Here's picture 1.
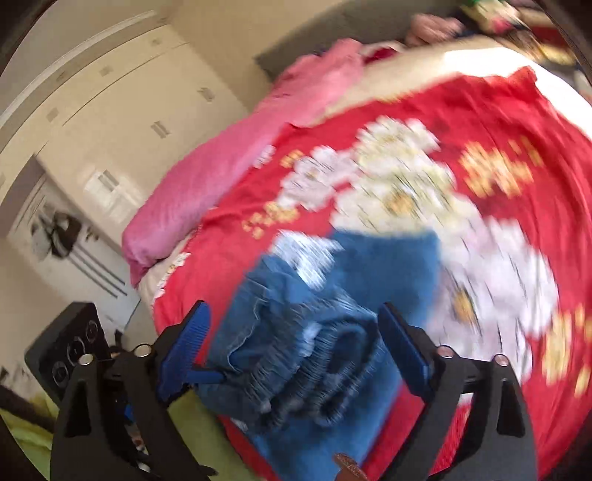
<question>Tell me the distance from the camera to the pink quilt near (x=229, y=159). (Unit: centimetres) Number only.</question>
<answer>66.0</answer>
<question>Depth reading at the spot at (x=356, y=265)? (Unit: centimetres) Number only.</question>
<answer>19.2</answer>
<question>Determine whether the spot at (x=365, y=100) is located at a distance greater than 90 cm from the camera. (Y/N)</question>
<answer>N.</answer>
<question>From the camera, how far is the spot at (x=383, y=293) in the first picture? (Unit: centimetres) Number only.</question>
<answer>16.4</answer>
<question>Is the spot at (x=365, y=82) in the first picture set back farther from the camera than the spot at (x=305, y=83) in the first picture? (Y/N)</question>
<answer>N.</answer>
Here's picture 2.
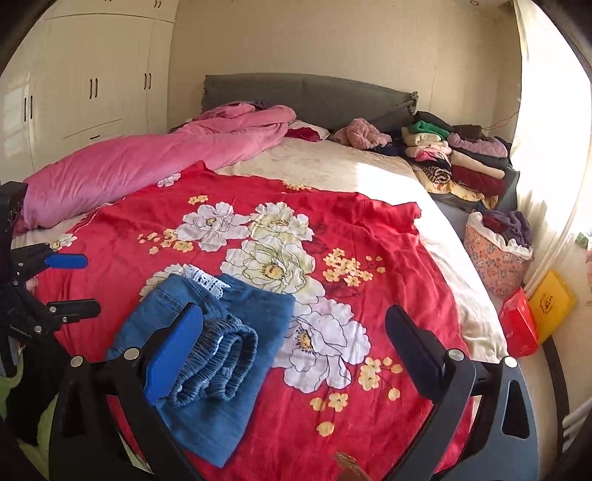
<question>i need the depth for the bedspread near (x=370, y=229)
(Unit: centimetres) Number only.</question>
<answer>49.8</answer>
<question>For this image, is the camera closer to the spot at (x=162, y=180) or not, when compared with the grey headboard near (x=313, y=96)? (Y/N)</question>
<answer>Y.</answer>
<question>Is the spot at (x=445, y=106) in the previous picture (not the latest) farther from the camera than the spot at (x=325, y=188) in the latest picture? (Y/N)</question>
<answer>N.</answer>
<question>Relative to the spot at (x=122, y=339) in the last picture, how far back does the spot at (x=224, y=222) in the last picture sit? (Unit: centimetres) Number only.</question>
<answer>27.2</answer>
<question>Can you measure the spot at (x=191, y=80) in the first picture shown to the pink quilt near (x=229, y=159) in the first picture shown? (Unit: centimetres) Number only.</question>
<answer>246.1</answer>
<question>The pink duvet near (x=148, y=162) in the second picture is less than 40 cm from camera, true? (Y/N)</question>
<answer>N.</answer>
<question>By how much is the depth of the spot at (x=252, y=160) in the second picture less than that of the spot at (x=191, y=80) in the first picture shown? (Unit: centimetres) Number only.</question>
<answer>105.5</answer>
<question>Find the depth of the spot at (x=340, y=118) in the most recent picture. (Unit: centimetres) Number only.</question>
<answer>178.3</answer>
